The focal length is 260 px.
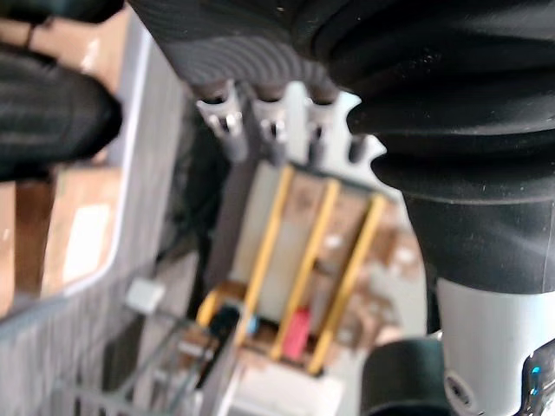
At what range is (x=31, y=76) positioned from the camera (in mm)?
284

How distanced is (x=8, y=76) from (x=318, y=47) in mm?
360

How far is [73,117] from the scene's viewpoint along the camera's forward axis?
13.68 inches

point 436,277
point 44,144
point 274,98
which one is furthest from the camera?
point 44,144

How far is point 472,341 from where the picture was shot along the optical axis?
8.4 cm

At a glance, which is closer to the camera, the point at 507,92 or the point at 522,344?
the point at 507,92

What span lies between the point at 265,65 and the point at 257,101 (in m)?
0.029

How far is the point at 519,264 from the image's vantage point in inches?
2.63

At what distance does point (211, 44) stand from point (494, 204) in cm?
9.8

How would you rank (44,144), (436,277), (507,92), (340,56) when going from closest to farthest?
(507,92) → (340,56) → (436,277) → (44,144)

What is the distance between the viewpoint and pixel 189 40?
0.292ft

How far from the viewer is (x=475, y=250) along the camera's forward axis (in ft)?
0.232

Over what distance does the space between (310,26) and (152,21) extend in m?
0.053

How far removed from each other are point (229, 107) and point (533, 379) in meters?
0.160

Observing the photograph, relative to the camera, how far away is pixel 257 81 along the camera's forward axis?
4.12 inches

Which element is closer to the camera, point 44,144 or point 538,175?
point 538,175

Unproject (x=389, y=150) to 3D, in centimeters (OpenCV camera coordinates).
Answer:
(3.0, -1.9, 7.5)

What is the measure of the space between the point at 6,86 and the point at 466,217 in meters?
0.403

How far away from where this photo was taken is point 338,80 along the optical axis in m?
0.073

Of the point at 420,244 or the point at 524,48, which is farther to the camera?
the point at 420,244

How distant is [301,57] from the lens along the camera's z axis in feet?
0.285

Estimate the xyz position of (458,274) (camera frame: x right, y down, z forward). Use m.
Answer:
(0.051, 0.017, 0.077)

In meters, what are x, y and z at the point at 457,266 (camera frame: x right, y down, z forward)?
(0.050, 0.015, 0.076)
